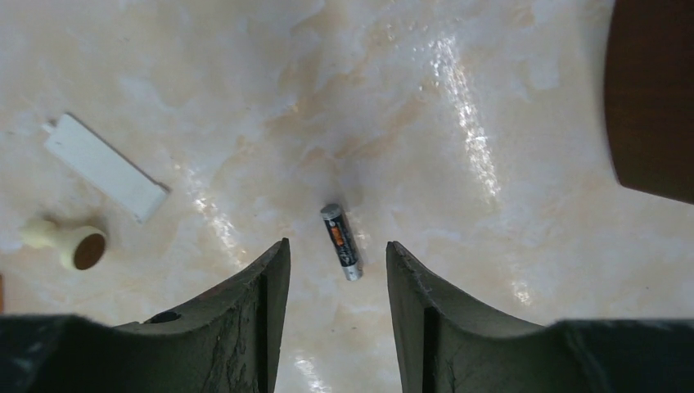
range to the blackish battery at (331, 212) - 178mm
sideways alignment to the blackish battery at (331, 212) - left by 4mm
